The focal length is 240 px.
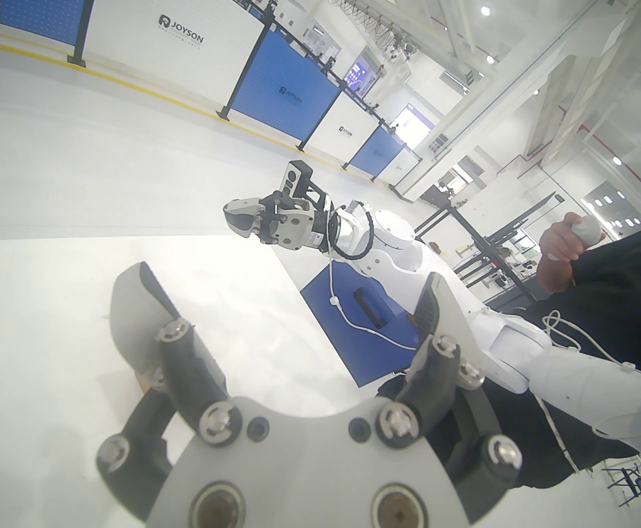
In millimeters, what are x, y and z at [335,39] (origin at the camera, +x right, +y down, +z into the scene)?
(448, -4117, 4192)

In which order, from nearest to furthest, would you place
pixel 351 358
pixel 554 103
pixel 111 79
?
pixel 351 358 → pixel 111 79 → pixel 554 103

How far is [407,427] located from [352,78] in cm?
618.8

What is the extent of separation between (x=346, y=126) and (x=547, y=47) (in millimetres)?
3638

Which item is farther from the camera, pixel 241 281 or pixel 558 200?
pixel 558 200

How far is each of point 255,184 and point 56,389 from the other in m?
2.333

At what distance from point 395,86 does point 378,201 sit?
2.996 meters

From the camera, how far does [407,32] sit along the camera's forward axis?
4426mm

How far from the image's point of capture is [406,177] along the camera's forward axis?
587.4cm

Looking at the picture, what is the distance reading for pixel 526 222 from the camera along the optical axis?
293.6 cm

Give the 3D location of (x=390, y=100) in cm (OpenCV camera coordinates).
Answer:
(190.7, -392.9, 560.6)

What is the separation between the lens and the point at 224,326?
1.733ft

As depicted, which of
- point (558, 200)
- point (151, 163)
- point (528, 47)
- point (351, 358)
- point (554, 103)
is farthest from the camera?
point (554, 103)

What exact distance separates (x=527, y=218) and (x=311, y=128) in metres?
3.146

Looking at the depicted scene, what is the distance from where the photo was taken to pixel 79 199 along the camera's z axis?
1.199 m

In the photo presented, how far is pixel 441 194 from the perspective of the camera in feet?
20.542

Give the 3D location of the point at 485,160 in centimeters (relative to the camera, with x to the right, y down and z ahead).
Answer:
(430.3, -257.3, 574.1)

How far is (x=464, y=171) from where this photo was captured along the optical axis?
597.0cm

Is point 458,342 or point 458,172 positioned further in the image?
point 458,172

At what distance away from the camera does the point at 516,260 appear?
5114mm

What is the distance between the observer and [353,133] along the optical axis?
418.9 cm

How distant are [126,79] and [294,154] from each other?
2.167 m

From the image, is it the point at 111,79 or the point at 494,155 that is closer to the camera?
the point at 111,79
